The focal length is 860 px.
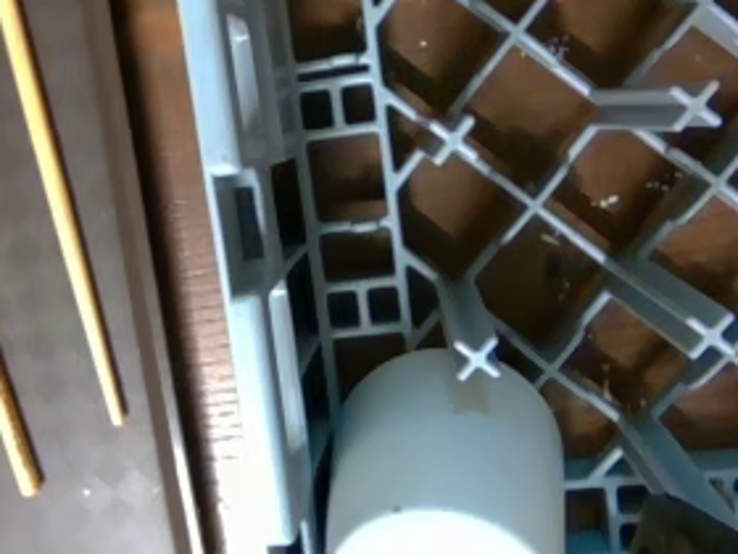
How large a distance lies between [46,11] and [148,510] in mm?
188

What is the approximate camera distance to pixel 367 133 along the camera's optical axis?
0.916 feet

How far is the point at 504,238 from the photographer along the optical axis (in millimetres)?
289

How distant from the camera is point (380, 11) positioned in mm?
273

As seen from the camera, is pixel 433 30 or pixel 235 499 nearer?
pixel 433 30

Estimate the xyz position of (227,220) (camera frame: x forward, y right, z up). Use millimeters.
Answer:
(206, -35, 14)

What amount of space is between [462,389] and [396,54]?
0.361ft

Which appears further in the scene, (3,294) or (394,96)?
(3,294)

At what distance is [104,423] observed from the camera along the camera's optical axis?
31.4 centimetres

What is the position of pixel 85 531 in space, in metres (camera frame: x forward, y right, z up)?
(0.323, -0.111, -0.100)

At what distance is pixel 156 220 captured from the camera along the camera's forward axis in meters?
0.300

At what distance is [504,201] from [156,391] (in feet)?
0.462

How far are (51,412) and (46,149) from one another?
0.101 metres

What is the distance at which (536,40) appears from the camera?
0.274m

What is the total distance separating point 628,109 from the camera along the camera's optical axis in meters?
0.247

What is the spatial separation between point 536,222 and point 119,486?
181mm

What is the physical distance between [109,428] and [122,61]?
0.136 m

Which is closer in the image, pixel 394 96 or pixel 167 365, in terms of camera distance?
pixel 394 96

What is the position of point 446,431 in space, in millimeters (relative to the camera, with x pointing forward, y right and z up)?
(235, 20, -41)

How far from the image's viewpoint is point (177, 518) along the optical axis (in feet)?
1.051

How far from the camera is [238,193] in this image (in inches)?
8.31
